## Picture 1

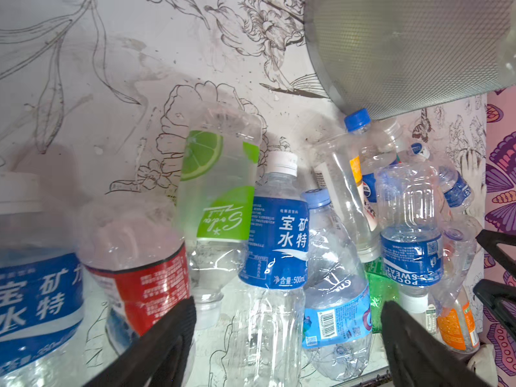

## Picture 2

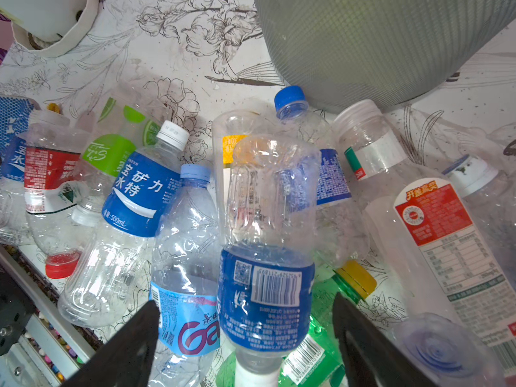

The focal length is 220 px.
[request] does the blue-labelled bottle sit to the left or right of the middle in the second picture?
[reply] Left.
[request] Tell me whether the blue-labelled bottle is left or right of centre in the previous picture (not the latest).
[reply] Right.
